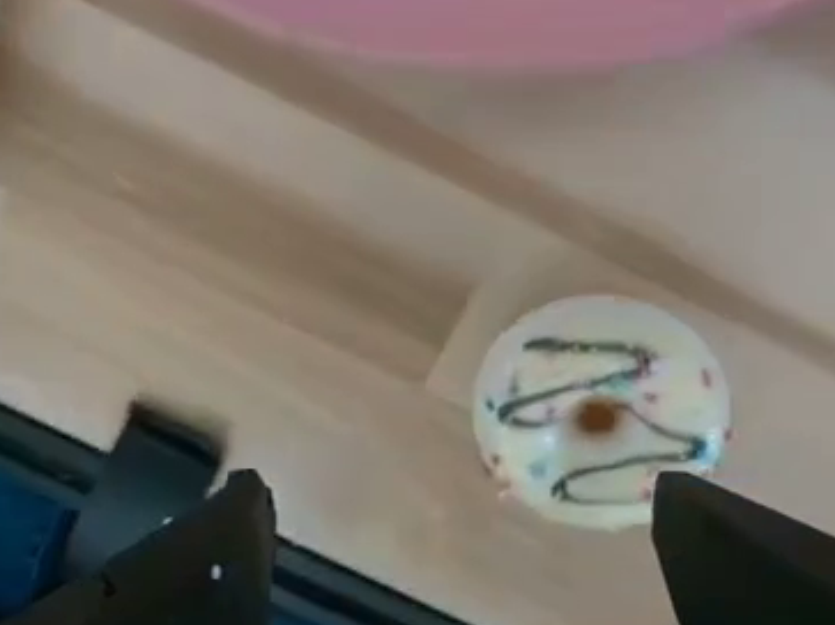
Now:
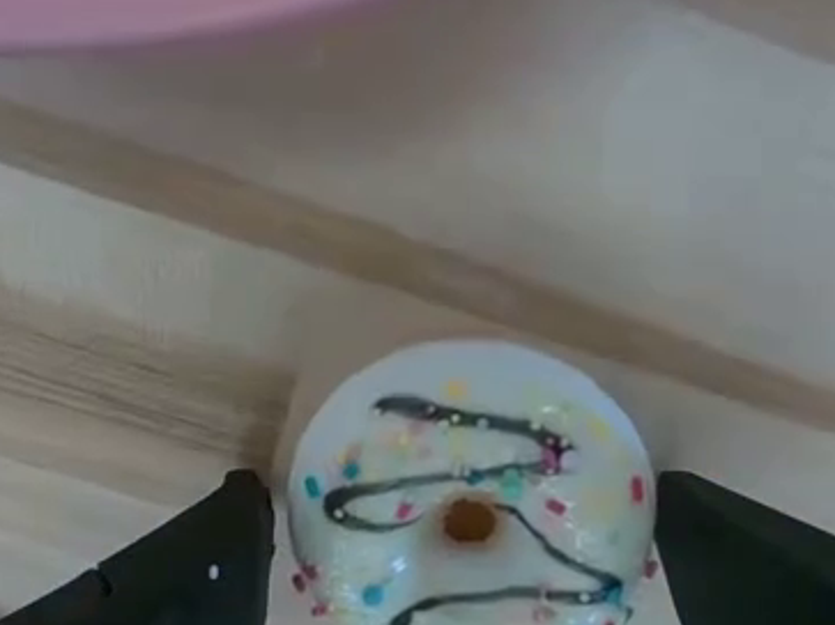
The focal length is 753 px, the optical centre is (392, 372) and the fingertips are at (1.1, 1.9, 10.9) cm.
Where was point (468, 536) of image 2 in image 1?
[596, 427]
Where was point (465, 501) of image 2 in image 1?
[592, 404]
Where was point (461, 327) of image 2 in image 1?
[597, 268]
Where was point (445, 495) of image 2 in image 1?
[576, 399]
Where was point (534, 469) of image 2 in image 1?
[633, 375]
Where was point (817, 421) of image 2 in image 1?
[828, 361]
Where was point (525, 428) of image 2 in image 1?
[623, 348]
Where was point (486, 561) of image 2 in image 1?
[611, 443]
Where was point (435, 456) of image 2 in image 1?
[566, 374]
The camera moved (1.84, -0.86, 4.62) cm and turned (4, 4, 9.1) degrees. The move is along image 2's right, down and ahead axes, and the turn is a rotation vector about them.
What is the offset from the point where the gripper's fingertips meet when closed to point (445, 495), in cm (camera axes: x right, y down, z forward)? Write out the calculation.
Match in image 1: (576, 399)
Lens distortion: small
With the camera's turn undone = (576, 399) rotated by (-4, -4, -9.1) degrees = (528, 426)
Shift in x = 528 - 445 = 83 px
Pixels from centre = 528 - 392 = 136 px
Depth = (focal length * move right - pixels from centre * move ahead) / shift = (753 * 1.84 - 136 * 4.62) / 83 = (1385.52 - 628.32) / 83 = 757.2 / 83 = 9.1 cm
Right of the camera = (x - centre x) * depth / focal length = (445 - 392) * 9.1 / 753 = 0.6 cm
Down from the camera = (y - centre y) * depth / focal length = (495 - 372) * 9.1 / 753 = 1.5 cm
From the fingertips = (right, down, depth) - fingertips = (0.6, 1.5, 9.1) - (1.1, 1.9, 10.9) = (-0.5, -0.4, -1.8) cm
Between the fingers? yes
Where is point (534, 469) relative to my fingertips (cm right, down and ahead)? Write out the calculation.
Match in image 1: (633, 375)
Lens distortion: small
With the camera's turn undone = (633, 375) rotated by (-4, -4, -9.1) degrees = (578, 394)
Shift in y = 394 - 469 = -75 px
Pixels from centre = 394 - 372 = 22 px
Depth = (focal length * move down - pixels from centre * move ahead) / shift = (753 * (-0.86) - 22 * 4.62) / (-75) = (-647.58 - 101.64) / (-75) = -749.22 / (-75) = 10.0 cm
Right of the camera = (x - centre x) * depth / focal length = (534 - 392) * 10.0 / 753 = 1.9 cm
Down from the camera = (y - centre y) * depth / focal length = (469 - 372) * 10.0 / 753 = 1.3 cm
From the fingertips = (right, down, depth) - fingertips = (1.9, 1.3, 10.0) - (1.1, 1.9, 10.9) = (0.8, -0.6, -0.9) cm
Between the fingers? yes
